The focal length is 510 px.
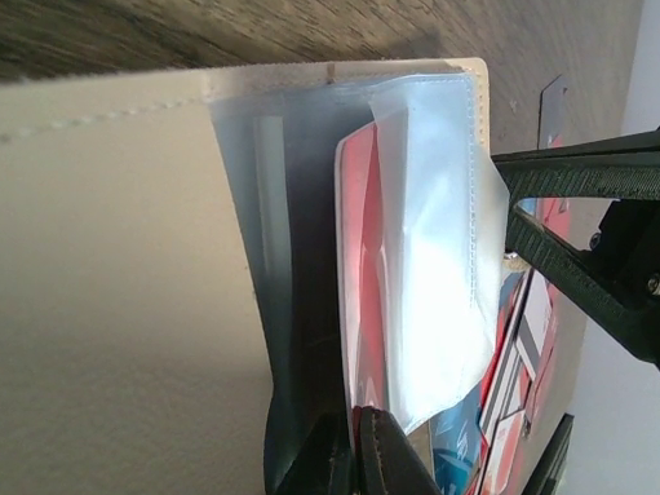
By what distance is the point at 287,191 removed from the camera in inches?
3.45

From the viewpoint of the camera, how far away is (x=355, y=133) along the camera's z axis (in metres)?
0.093

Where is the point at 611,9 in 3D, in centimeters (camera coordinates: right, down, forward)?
(23.9, -20.2, 41.9)

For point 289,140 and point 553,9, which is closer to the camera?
point 289,140

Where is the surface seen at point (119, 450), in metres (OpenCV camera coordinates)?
(-0.027, 0.026, 0.066)

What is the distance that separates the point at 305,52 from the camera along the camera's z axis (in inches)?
3.52

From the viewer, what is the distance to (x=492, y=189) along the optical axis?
0.450 feet

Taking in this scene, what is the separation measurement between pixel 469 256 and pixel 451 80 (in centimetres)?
4.6

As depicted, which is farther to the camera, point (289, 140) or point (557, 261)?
point (557, 261)

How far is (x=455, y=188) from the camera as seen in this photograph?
125mm

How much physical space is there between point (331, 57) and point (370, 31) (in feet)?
0.053

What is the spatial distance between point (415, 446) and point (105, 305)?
13.5 centimetres

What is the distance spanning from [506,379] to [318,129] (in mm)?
224

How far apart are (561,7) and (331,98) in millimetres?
223

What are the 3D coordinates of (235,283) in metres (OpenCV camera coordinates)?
(-0.015, 0.006, 0.079)

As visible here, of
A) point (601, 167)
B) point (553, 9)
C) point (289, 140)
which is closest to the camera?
point (289, 140)

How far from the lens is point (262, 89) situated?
0.080 m

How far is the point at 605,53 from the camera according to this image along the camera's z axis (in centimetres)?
42.3

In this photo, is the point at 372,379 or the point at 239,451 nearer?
the point at 239,451

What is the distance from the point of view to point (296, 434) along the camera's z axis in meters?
0.099

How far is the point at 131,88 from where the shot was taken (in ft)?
0.202

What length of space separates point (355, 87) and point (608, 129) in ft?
1.751

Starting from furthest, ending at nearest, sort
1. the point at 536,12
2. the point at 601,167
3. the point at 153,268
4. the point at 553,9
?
1. the point at 553,9
2. the point at 536,12
3. the point at 601,167
4. the point at 153,268
